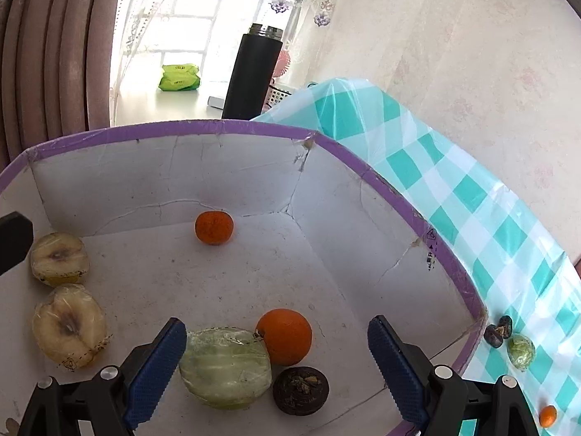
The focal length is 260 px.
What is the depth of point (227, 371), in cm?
14.7
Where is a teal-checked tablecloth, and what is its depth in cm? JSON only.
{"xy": [484, 210], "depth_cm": 35.4}
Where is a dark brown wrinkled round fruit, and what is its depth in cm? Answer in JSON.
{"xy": [301, 390], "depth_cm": 16.1}
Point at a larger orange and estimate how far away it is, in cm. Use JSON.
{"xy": [285, 336], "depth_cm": 17.6}
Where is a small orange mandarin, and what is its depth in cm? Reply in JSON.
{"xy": [214, 227], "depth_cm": 25.2}
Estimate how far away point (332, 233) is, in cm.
27.2
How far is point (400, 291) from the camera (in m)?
0.203
